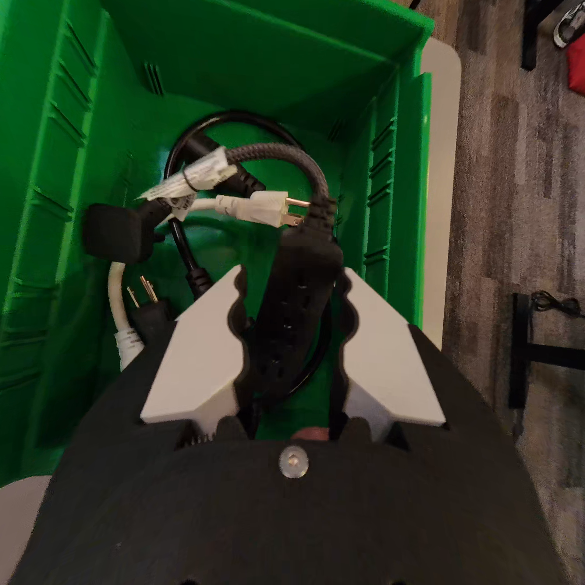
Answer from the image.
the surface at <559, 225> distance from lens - 134 cm
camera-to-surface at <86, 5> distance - 14 cm
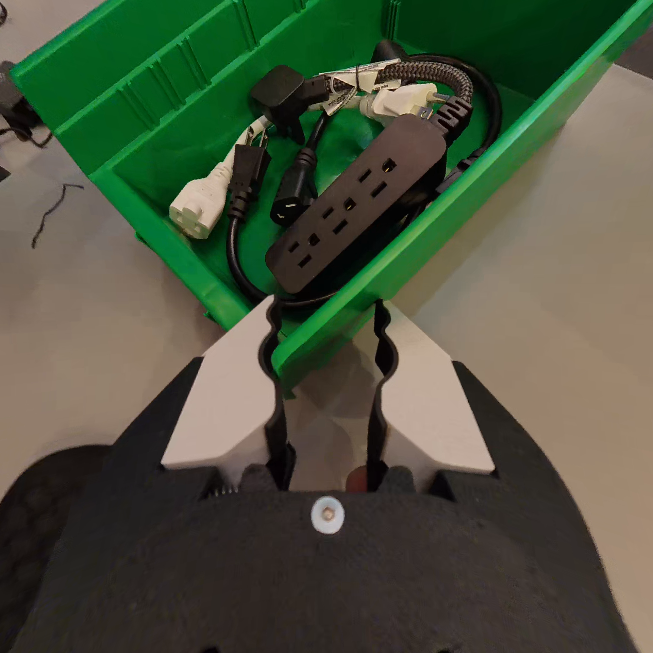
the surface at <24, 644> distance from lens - 4 cm
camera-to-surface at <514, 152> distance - 13 cm
